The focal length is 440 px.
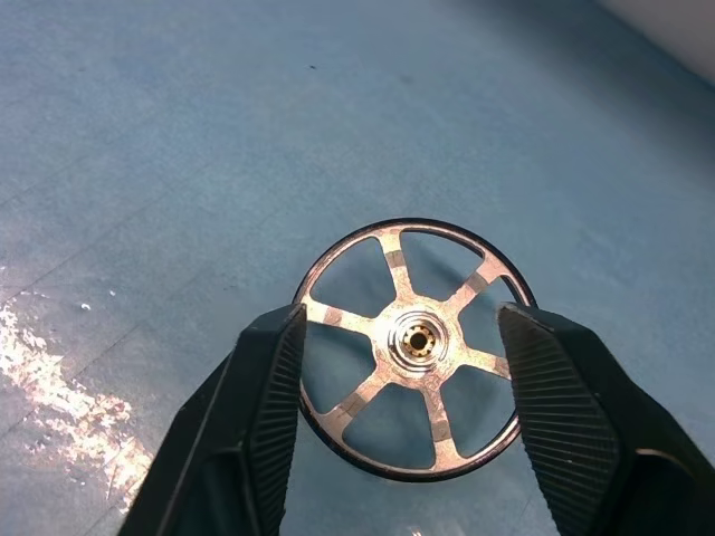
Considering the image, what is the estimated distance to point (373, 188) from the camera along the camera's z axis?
200 millimetres

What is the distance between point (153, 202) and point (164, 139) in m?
0.03

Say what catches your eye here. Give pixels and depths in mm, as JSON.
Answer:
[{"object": "rotor", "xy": [416, 347], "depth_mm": 127}]

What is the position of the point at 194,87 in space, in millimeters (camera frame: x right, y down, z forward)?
(-75, -86, 208)

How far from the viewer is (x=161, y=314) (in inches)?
6.30

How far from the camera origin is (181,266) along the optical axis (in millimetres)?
169

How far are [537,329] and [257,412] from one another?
0.179ft

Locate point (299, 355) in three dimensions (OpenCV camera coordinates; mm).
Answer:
(-11, 18, 93)

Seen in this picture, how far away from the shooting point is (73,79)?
195 millimetres

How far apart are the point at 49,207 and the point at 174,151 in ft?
0.18

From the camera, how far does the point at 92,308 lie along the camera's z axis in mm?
156

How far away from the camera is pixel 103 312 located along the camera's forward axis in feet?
0.51

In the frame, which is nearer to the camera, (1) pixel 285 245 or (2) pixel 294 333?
(2) pixel 294 333

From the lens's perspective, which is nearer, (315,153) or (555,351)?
(555,351)

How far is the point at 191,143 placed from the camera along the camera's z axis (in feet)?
0.64

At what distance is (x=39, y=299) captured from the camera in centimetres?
15.4

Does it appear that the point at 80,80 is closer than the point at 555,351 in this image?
No

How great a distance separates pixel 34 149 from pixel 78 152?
0.054ft
